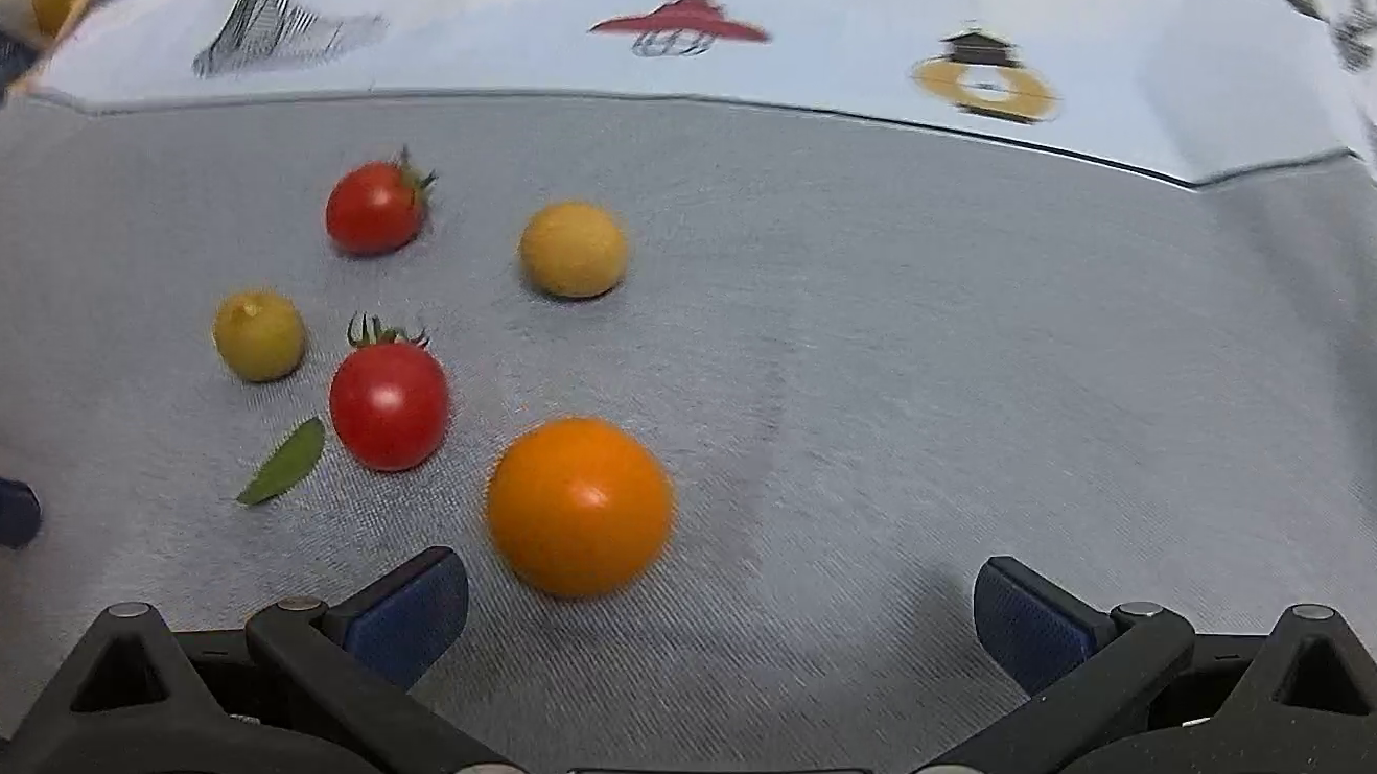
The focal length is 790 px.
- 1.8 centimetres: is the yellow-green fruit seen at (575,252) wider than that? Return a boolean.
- true
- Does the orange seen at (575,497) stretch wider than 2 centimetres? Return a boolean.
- true
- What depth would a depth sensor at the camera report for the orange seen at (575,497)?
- around 14.9 centimetres
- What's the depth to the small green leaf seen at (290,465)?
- around 18.2 centimetres
